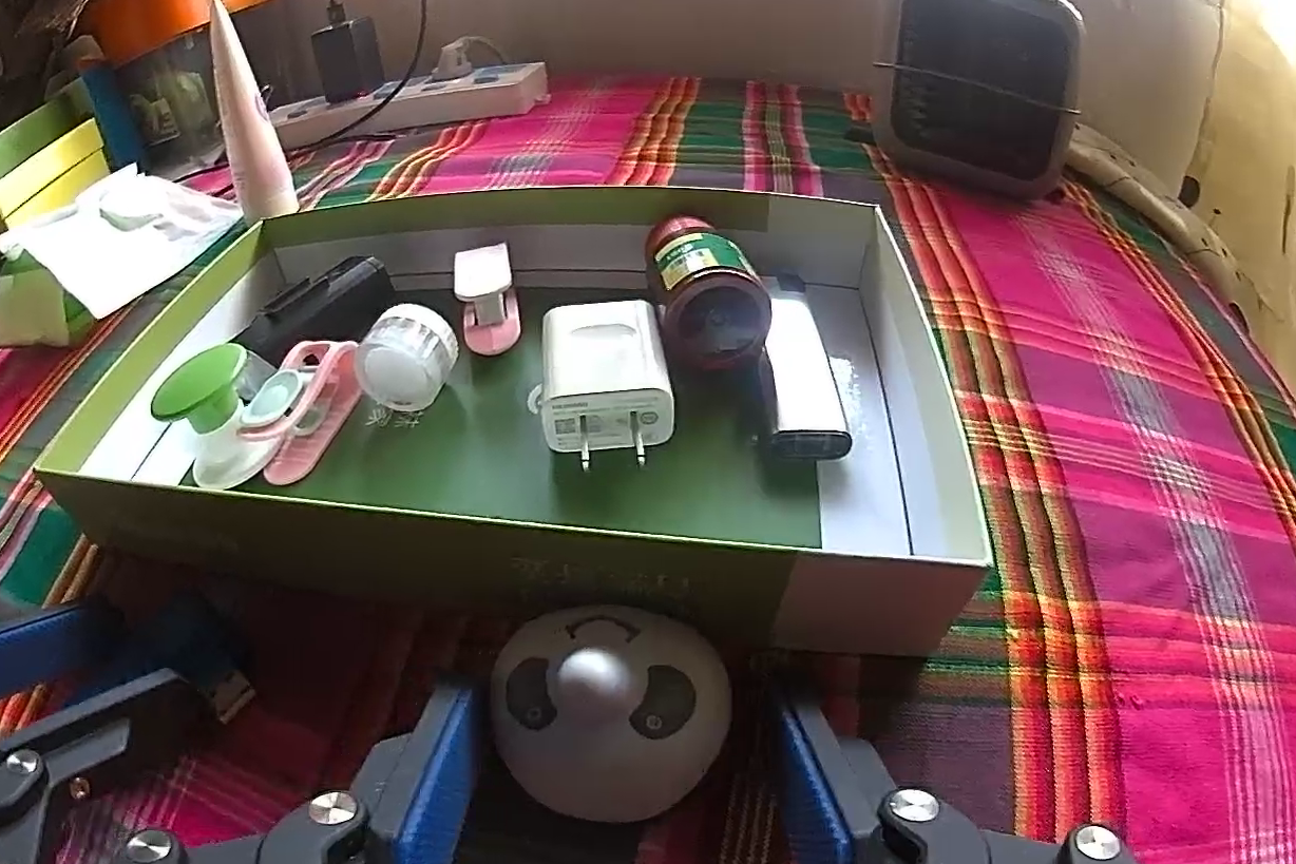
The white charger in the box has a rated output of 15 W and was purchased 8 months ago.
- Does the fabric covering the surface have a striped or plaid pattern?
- Yes, the fabric has a colourful plaid pattern of stripes.
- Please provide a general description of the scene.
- A shallow open box holding several small items, including a white charger, a dark red bottle with a green label and a small clear jar, rests on a brightly coloured plaid fabric. Behind it are a white power strip, a tapered pale tube and a dark appliance with a rounded frame. Blue and black gripper parts and a rounded, pale object with dark patches are visible in the foreground.
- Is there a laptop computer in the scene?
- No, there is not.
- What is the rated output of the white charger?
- It is 15 W.
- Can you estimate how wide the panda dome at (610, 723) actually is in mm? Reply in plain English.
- I'd say 44mm.
